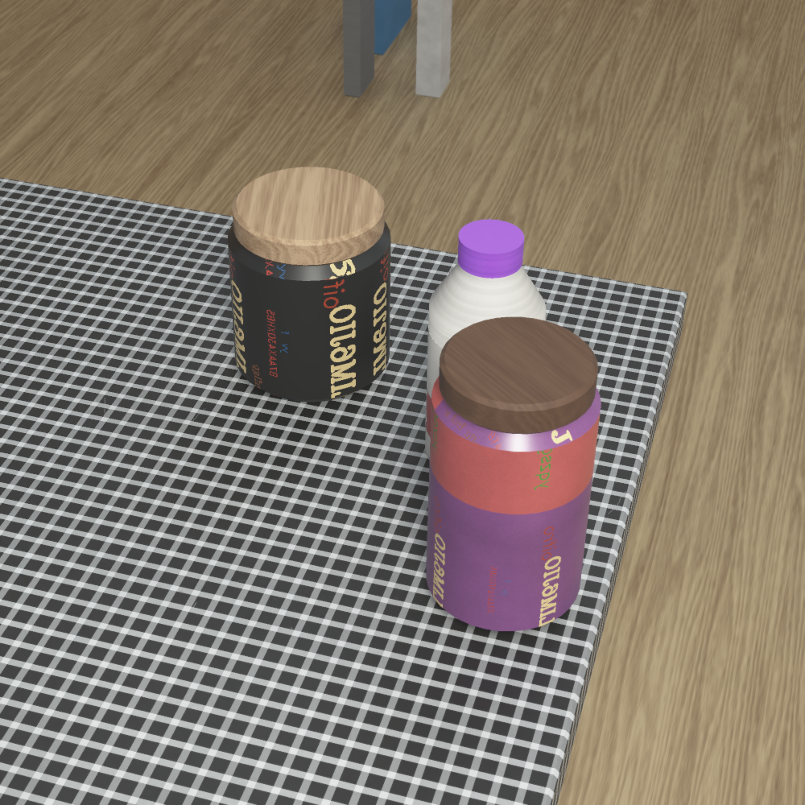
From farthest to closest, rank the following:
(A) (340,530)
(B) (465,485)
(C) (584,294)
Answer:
(C) (584,294), (A) (340,530), (B) (465,485)

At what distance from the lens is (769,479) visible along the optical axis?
6.634ft

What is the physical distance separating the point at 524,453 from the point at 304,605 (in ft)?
0.46

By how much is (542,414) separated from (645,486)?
1430 mm

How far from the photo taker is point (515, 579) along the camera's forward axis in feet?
2.15

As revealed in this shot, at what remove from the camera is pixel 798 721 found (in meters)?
1.70

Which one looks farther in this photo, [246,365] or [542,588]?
[246,365]

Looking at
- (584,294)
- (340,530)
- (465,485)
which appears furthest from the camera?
(584,294)

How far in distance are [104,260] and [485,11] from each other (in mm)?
2413

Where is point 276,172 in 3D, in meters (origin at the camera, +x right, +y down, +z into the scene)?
(-0.065, -0.119, 0.802)

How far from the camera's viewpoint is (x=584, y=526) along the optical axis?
663 mm

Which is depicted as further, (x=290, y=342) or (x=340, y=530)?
(x=290, y=342)

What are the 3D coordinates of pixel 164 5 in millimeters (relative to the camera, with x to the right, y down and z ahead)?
(-491, -820, 3197)

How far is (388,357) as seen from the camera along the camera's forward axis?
828mm

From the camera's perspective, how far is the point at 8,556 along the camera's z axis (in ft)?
2.35

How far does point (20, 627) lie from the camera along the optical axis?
0.68m

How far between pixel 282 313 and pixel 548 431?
204 mm

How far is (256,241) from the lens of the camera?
2.485 feet

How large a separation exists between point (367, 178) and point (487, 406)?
2.07 metres

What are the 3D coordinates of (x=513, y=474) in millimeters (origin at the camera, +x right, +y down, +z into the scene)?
(44, 29, 619)

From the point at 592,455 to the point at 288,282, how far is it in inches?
7.77

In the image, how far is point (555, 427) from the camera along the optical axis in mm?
612

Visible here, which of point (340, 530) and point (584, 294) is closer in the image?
point (340, 530)
